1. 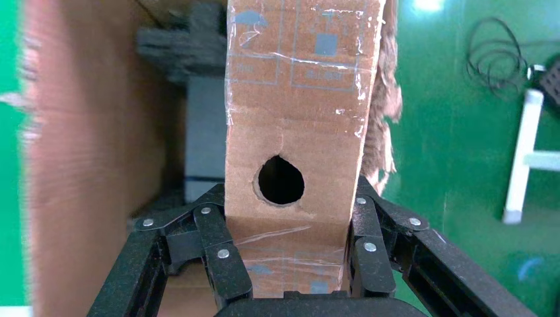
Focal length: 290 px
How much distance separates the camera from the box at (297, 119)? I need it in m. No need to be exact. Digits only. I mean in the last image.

0.10

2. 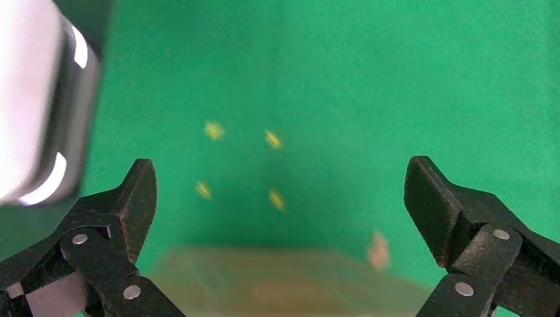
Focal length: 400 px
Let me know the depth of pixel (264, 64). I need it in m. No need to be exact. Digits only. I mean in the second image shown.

0.39

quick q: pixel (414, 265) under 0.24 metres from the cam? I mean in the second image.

No.

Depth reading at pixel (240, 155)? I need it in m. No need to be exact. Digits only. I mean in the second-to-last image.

0.10

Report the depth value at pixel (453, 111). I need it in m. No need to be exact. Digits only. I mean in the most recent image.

0.41

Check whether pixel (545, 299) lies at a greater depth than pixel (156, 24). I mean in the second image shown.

No.

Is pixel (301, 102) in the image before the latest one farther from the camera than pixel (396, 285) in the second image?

No.

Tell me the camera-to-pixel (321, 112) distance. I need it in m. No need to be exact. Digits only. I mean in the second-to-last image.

0.10

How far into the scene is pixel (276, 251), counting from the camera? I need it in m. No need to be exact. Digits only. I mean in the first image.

0.11

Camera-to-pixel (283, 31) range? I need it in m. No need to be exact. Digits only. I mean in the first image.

0.09

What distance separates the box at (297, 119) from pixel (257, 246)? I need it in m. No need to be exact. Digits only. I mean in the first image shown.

0.05

